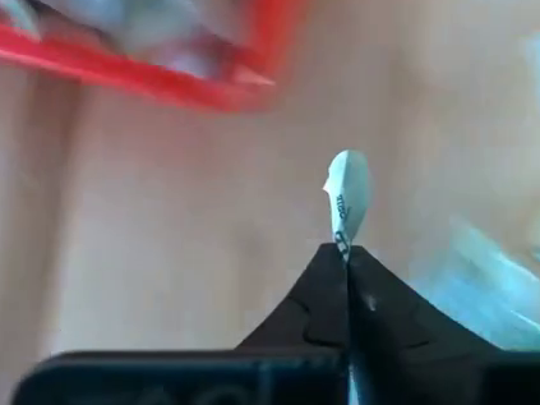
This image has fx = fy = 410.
Operator: How far does the camera sit from point (472, 69)?
Robot: 13.5 cm
Operator: How far from the camera would you say point (470, 307) is?
Robot: 12.6 cm
Operator: How much distance separates the camera from point (202, 242)?
Robot: 12.3 cm
Operator: Between point (234, 328) and point (50, 239), how far is it?
Robot: 5.6 cm
